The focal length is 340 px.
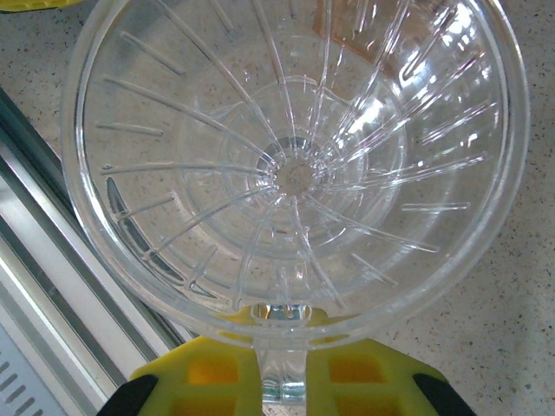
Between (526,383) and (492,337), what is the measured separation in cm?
3.7

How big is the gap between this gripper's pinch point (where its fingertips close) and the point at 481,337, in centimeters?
21.2

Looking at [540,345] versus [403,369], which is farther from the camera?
[540,345]

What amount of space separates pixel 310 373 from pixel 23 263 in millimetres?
290

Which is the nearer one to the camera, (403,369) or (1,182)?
(403,369)

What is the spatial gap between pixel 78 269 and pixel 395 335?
245 millimetres

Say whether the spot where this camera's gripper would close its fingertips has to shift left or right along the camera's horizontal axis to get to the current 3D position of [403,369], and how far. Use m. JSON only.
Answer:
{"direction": "right", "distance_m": 0.022}

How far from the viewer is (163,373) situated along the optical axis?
0.06 metres

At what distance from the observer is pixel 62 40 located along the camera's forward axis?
0.29m

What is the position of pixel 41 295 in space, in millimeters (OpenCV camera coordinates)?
(-185, 65, 262)

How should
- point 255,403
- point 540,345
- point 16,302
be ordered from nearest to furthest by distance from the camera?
point 255,403 < point 540,345 < point 16,302

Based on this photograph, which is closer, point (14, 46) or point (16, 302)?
point (16, 302)

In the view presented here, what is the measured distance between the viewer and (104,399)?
0.816 feet

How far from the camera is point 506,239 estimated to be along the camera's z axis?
0.25 m

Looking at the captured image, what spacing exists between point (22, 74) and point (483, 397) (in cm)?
44.1

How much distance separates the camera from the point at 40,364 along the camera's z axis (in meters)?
0.26

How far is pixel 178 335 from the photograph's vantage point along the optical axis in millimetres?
251

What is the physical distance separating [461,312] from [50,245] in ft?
1.04

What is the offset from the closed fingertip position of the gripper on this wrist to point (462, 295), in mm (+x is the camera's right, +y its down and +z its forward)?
(132, 27, 151)

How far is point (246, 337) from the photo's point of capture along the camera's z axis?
0.08 meters

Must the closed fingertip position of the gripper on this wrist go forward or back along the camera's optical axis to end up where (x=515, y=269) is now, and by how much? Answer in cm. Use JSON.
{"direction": "forward", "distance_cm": 15.1}

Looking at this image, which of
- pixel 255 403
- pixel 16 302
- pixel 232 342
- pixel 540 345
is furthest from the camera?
pixel 16 302

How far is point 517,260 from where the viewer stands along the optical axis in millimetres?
244

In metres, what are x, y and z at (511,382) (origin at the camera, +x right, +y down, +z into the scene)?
(0.163, 0.120, 0.235)

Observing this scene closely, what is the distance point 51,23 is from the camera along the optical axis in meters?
0.29

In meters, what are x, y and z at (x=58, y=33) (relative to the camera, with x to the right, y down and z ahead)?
(-0.189, -0.153, 0.288)

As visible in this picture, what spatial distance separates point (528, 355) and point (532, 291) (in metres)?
0.04
